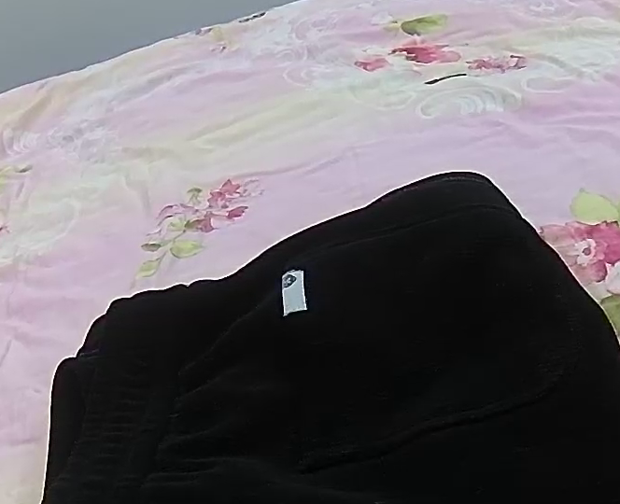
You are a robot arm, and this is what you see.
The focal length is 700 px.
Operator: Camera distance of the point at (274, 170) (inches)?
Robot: 26.3
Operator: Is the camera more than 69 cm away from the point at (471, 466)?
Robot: No
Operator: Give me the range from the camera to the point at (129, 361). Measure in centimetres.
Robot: 38.3
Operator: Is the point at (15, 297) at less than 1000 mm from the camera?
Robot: Yes
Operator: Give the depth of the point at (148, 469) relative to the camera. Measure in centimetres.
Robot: 30.7
